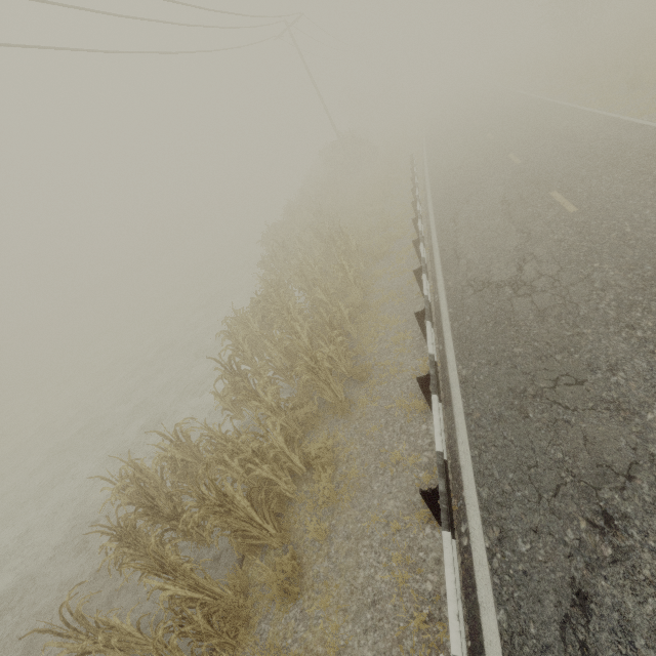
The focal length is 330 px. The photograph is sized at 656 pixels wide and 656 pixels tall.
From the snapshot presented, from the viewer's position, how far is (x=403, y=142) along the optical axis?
1264 inches

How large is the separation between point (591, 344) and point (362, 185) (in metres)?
23.2

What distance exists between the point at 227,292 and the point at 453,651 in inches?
803

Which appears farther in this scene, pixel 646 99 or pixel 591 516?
pixel 646 99

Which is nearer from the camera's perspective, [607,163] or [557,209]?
[557,209]

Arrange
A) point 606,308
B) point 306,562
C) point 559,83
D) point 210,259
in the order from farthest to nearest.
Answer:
1. point 210,259
2. point 559,83
3. point 606,308
4. point 306,562

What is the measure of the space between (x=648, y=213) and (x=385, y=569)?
9.08m

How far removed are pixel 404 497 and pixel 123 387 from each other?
15.9 meters

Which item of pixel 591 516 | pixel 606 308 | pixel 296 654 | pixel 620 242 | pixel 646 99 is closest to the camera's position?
pixel 591 516

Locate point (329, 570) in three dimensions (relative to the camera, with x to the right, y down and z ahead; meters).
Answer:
(0.02, 3.61, 4.89)

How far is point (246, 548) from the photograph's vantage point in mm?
5621

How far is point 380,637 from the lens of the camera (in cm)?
402

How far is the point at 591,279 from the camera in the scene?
6.57 metres

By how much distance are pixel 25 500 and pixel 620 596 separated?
16709 millimetres

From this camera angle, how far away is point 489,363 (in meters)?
6.23

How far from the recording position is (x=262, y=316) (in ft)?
39.1

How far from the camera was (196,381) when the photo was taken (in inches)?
506

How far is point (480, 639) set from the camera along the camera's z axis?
11.5 ft

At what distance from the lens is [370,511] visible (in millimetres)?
5285

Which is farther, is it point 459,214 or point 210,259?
point 210,259
